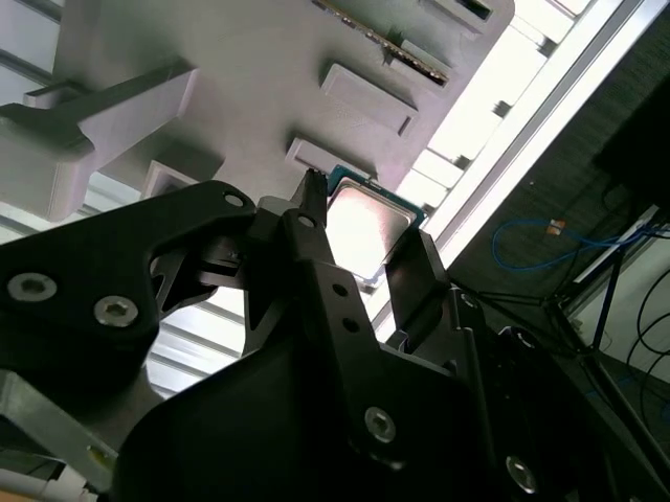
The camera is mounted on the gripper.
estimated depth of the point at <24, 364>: 6.4 cm
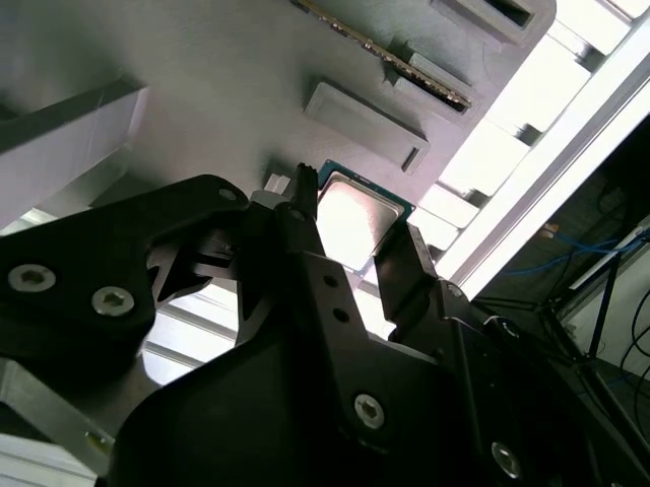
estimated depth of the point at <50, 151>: 13.0 cm
